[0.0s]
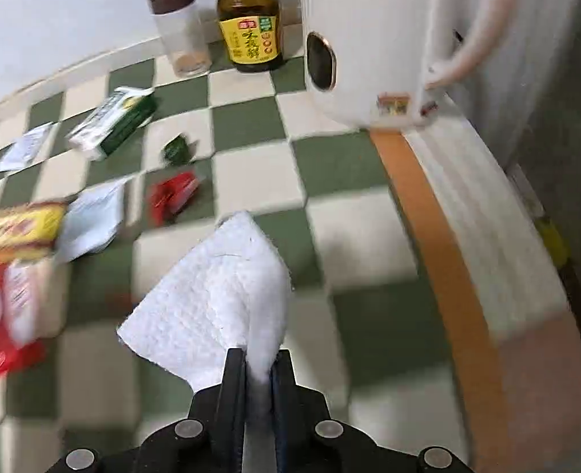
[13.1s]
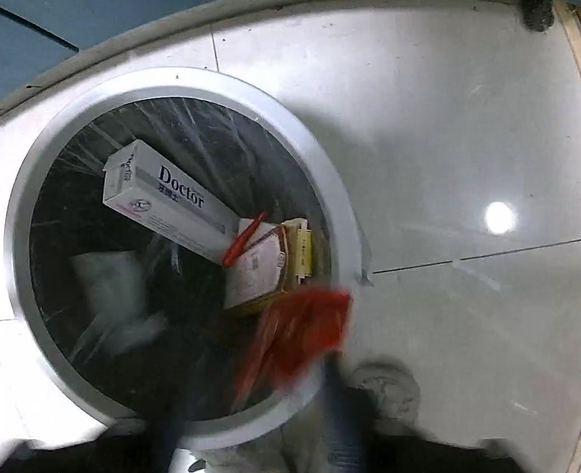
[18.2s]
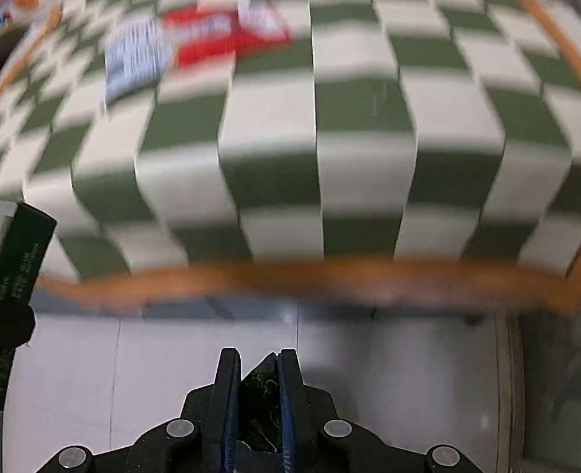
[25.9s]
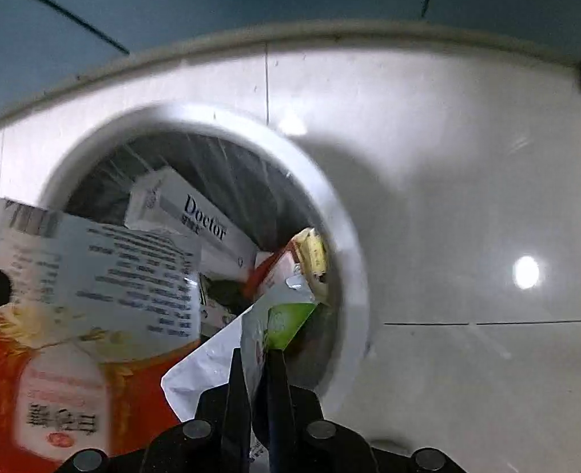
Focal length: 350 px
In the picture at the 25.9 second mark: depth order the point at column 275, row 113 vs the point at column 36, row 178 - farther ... the point at column 36, row 178
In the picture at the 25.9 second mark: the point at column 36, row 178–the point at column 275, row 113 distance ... 15.5 inches
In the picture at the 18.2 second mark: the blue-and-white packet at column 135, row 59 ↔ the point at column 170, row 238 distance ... 7.7 inches
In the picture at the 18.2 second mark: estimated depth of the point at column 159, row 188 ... 10.9 inches
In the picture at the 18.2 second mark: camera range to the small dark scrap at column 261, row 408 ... 4.3 inches
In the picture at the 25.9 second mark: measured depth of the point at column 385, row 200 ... 14.7 inches
